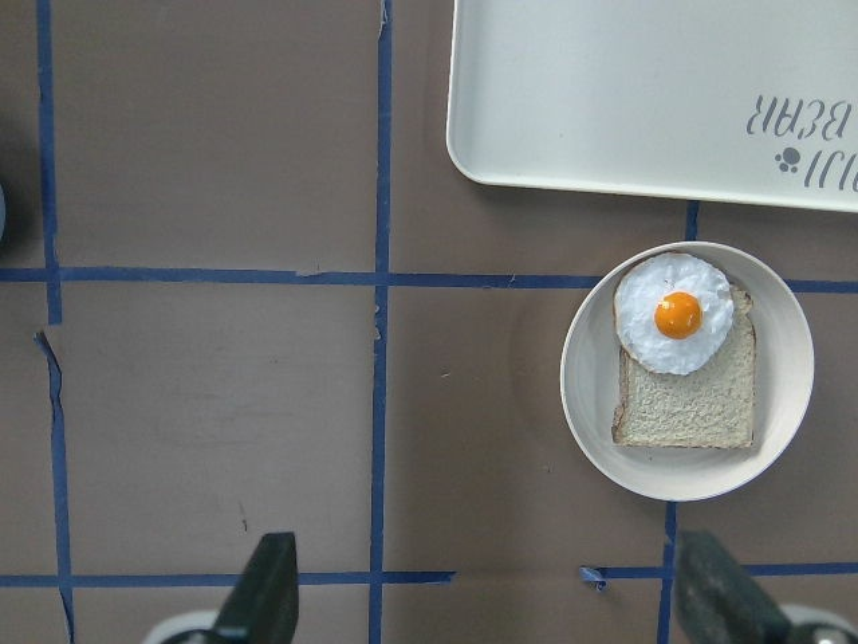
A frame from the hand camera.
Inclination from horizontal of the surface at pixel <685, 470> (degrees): 41
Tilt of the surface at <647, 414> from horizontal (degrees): 1
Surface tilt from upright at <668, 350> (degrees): 82
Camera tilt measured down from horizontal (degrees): 83
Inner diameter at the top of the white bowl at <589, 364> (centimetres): 18.9
